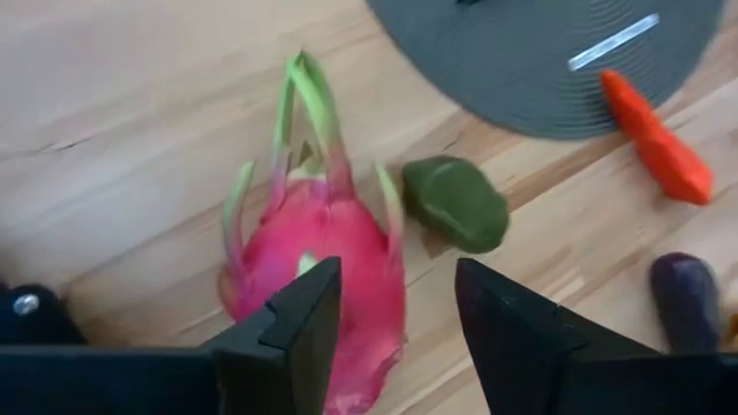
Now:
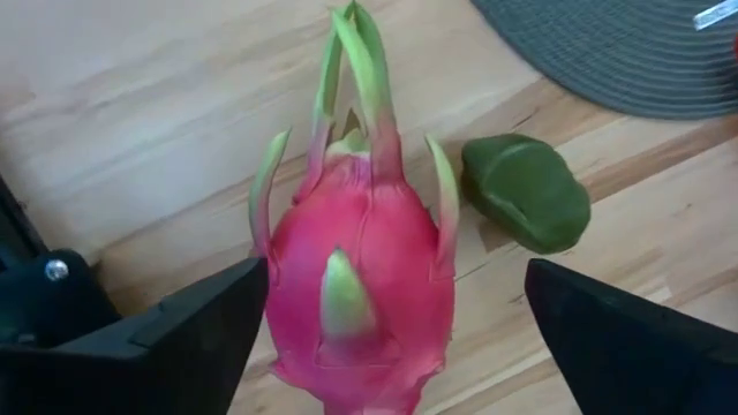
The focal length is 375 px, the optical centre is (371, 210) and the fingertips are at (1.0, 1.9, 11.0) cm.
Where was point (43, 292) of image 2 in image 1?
[13, 326]
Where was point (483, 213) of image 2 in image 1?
[425, 225]
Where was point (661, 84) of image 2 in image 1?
[553, 112]
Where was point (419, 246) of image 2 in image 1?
[372, 251]
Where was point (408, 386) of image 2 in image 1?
[372, 370]
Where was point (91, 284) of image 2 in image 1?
[62, 317]
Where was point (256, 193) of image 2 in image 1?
[228, 216]
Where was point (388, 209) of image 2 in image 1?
[343, 221]
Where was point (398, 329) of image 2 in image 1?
[360, 320]
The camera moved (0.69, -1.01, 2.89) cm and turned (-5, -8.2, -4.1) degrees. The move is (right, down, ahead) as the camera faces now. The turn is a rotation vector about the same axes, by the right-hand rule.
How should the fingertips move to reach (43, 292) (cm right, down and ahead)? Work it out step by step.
Match in image 1: (13, 326)
Lens distortion: small
With the camera's turn undone = (13, 326) rotated by (5, 8.2, 4.1) degrees = (104, 260)
Shift in x = 104 - 43 = 61 px
Pixels from centre = 104 - 371 = -267 px
Depth = (focal length * move right - pixels from centre * move ahead) / shift = (375 * 0.69 - (-267) * 2.89) / 61 = (258.75 - (-771.63)) / 61 = 1030.38 / 61 = 16.9 cm
Right of the camera: about -15.0 cm
Down from the camera: about 3.7 cm
Offset = (right, down, depth) - fingertips = (-15.0, 3.7, 16.9) - (1.0, 1.9, 11.0) = (-16.0, 1.8, 5.9) cm
Between the fingers? no
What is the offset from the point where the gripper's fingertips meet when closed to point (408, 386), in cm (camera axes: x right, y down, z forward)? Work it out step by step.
Match in image 1: (372, 370)
Lens distortion: small
With the camera's turn undone = (372, 370) rotated by (5, 8.2, 4.1) degrees = (415, 335)
Shift in y = 335 - 386 = -51 px
Pixels from centre = 335 - 210 = 125 px
Depth = (focal length * move down - pixels from centre * move ahead) / shift = (375 * (-1.01) - 125 * 2.89) / (-51) = (-378.75 - 361.25) / (-51) = -740 / (-51) = 14.5 cm
Right of the camera = (x - centre x) * depth / focal length = (408 - 371) * 14.5 / 375 = 1.4 cm
Down from the camera = (y - centre y) * depth / focal length = (386 - 210) * 14.5 / 375 = 6.8 cm
Offset = (right, down, depth) - fingertips = (1.4, 6.8, 14.5) - (1.0, 1.9, 11.0) = (0.4, 4.9, 3.5) cm
Between the fingers? no
